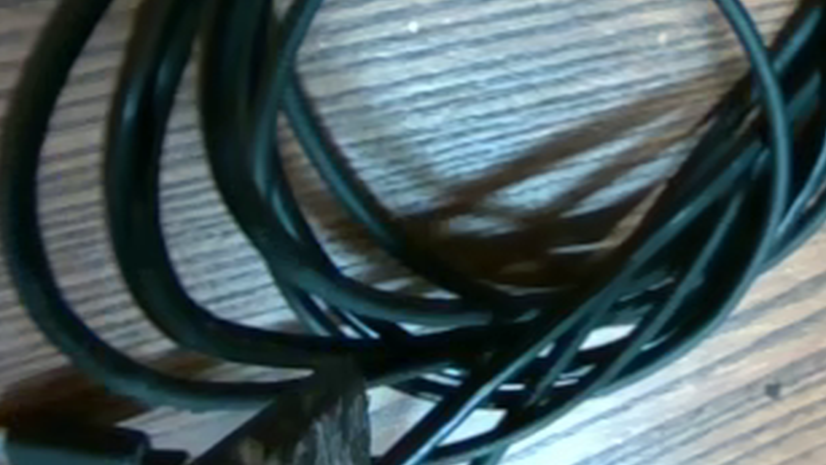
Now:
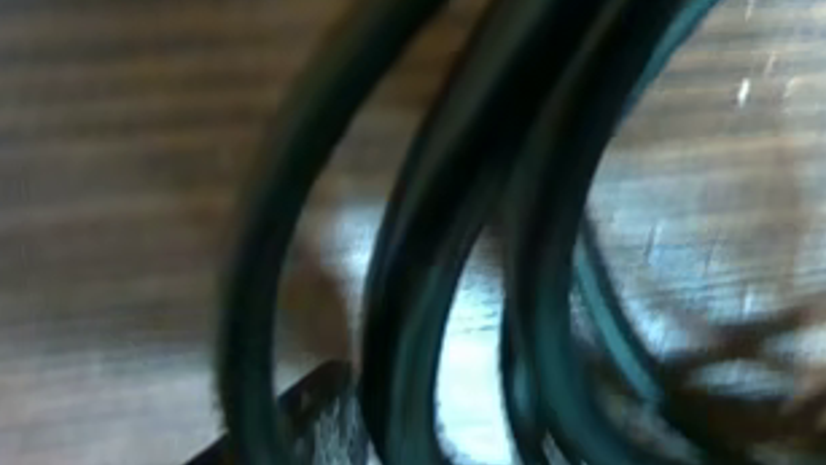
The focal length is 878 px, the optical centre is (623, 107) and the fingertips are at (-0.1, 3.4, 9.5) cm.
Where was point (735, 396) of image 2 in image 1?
[471, 238]
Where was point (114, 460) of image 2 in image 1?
[5, 344]
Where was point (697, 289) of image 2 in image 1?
[420, 168]
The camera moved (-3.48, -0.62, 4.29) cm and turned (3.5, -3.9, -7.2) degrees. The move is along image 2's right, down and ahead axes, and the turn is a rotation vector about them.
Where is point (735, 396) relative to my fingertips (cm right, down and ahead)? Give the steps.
Same point in image 1: (471, 238)
Lens distortion: small
With the camera's turn undone = (471, 238) rotated by (-3.5, 3.9, 7.2) degrees = (512, 275)
Shift in x = 512 - 735 = -223 px
Pixels from centre = 512 - 623 = -111 px
Depth = (focal length * move right - pixels from centre * move ahead) / shift = (878 * (-3.48) - (-111) * 4.29) / (-223) = (-3055.44 - (-476.19)) / (-223) = -2579.25 / (-223) = 11.6 cm
Right of the camera = (x - centre x) * depth / focal length = (735 - 623) * 11.6 / 878 = 1.5 cm
Down from the camera = (y - centre y) * depth / focal length = (396 - 107) * 11.6 / 878 = 3.8 cm
Offset = (right, down, depth) - fingertips = (1.5, 3.8, 11.6) - (-0.1, 3.4, 9.5) = (1.6, 0.4, 2.1) cm
If I closed now, would that point be between the fingertips? no
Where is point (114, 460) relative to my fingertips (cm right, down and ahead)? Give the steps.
Same point in image 1: (5, 344)
Lens distortion: small
With the camera's turn undone = (5, 344) rotated by (-3.5, 3.9, 7.2) degrees = (55, 316)
Shift in y = 316 - 460 = -144 px
Pixels from centre = 316 - 107 = 209 px
Depth = (focal length * move down - pixels from centre * move ahead) / shift = (878 * (-0.62) - 209 * 4.29) / (-144) = (-544.36 - 896.61) / (-144) = -1440.97 / (-144) = 10.0 cm
Right of the camera = (x - centre x) * depth / focal length = (114 - 623) * 10.0 / 878 = -5.8 cm
Down from the camera = (y - centre y) * depth / focal length = (460 - 107) * 10.0 / 878 = 4.0 cm
Offset = (right, down, depth) - fingertips = (-5.8, 4.0, 10.0) - (-0.1, 3.4, 9.5) = (-5.7, 0.6, 0.5) cm
If I closed now, would that point be between the fingertips? no
